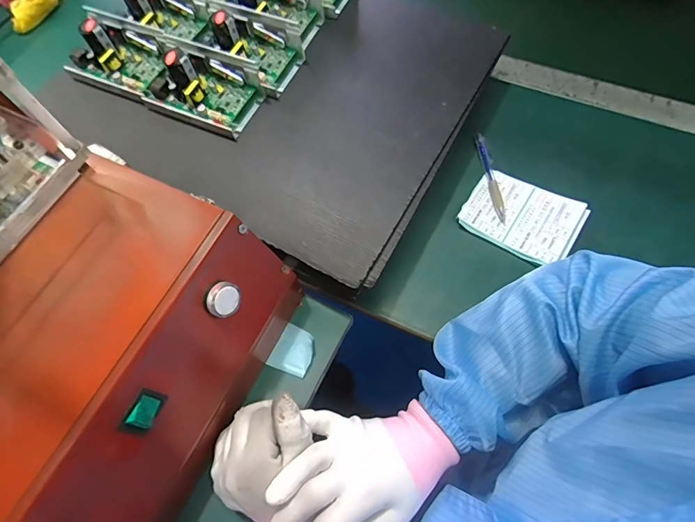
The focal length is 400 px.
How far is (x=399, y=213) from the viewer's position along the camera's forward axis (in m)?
0.424

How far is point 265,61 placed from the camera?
1.637 feet

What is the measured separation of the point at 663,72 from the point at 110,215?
3.381ft

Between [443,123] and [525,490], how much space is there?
14.51 inches

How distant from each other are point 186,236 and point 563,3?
0.889 meters

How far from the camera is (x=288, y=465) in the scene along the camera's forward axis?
1.065 ft

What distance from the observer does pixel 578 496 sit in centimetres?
26.9

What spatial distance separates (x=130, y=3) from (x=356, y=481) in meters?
0.614

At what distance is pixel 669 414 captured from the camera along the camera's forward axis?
0.810 feet

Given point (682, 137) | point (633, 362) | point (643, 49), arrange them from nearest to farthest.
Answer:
point (633, 362), point (682, 137), point (643, 49)

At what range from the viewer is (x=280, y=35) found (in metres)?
0.495

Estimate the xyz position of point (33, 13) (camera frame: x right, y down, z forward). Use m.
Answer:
(-0.524, -0.413, 0.670)

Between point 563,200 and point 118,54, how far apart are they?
581mm

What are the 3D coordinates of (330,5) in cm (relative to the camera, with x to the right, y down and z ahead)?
(-2.3, -34.4, 53.9)

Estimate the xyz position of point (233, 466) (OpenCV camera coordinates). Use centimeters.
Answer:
(-9.4, 17.0, 33.3)

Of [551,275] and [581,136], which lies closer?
[551,275]

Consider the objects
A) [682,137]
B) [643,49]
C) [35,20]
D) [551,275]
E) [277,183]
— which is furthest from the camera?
[643,49]

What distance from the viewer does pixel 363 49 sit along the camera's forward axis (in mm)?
516

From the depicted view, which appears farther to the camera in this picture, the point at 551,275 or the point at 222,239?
the point at 551,275

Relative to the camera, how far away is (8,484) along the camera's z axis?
0.259 m

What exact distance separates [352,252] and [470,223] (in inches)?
6.46

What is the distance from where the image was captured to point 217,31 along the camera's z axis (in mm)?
483

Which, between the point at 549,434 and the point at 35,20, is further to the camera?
the point at 35,20
